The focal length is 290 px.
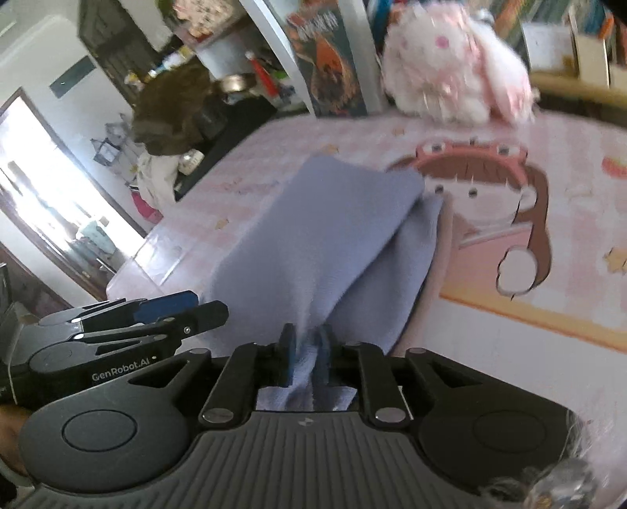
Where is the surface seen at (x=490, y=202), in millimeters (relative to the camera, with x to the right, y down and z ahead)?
(175, -54, 229)

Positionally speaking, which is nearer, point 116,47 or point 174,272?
point 174,272

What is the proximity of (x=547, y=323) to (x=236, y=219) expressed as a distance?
402mm

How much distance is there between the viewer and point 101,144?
200.9 centimetres

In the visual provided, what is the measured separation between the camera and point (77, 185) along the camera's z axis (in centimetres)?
218.9

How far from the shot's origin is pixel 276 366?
3.48 inches

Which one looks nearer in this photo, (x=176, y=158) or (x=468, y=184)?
(x=468, y=184)

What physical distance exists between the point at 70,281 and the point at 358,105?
9.826 feet

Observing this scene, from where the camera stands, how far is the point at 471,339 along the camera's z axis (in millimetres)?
169

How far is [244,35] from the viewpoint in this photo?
794 millimetres

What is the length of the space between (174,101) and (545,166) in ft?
2.670

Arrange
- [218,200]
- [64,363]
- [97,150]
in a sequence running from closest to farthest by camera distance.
[64,363], [218,200], [97,150]

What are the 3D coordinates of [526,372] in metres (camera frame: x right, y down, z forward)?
(0.140, 0.070, 0.134)

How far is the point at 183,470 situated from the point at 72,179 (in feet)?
10.427

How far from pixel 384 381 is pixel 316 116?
1.935 feet

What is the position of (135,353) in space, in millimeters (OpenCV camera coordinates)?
(-82, 46, 122)

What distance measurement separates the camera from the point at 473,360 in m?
0.160

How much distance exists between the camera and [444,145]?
1.028 feet

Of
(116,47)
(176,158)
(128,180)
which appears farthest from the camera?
(128,180)

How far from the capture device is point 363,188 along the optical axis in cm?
23.9

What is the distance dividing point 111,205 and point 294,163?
2653mm

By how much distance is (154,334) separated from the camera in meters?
0.141

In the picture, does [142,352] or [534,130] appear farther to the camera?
[534,130]
